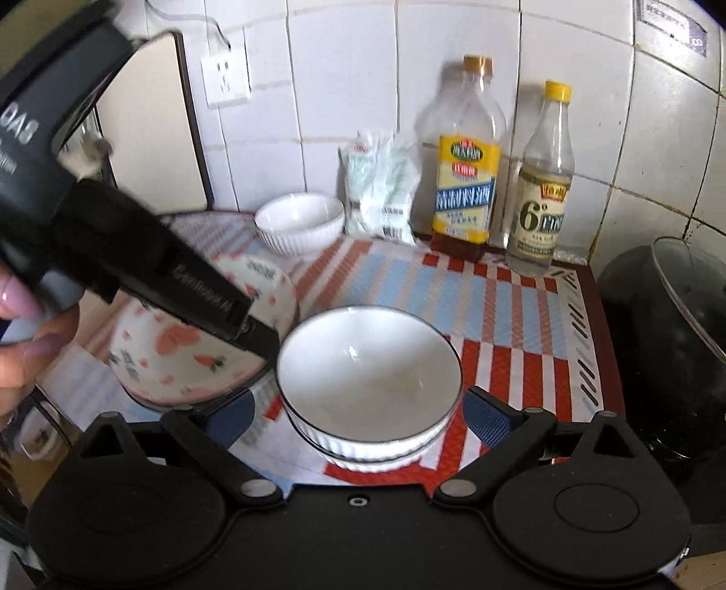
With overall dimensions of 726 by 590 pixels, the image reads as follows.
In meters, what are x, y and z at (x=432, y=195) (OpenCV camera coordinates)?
(0.105, -0.163, 0.439)

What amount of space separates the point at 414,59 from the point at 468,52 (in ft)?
0.228

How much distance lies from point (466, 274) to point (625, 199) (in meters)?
0.261

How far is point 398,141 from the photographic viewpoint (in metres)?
0.405

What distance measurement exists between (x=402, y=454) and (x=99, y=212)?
18.0 centimetres

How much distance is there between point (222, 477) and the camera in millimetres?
58

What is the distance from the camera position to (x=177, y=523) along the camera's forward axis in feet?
0.137

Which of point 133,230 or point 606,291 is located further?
point 606,291

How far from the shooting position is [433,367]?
0.686 feet

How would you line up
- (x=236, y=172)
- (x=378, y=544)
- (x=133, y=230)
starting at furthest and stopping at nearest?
(x=236, y=172) > (x=133, y=230) > (x=378, y=544)

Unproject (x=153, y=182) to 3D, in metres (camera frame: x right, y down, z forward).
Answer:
(-0.408, -0.263, 0.552)

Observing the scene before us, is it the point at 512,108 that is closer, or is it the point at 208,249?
the point at 512,108

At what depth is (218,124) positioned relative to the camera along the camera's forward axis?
46.8 centimetres

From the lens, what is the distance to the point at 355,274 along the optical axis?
0.409 m

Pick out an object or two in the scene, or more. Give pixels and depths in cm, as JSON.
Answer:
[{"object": "rabbit-and-carrot plate", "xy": [200, 345], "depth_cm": 30.0}]

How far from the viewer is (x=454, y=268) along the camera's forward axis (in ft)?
1.347

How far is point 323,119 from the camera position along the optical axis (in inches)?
16.56

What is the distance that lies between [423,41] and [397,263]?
0.292 metres
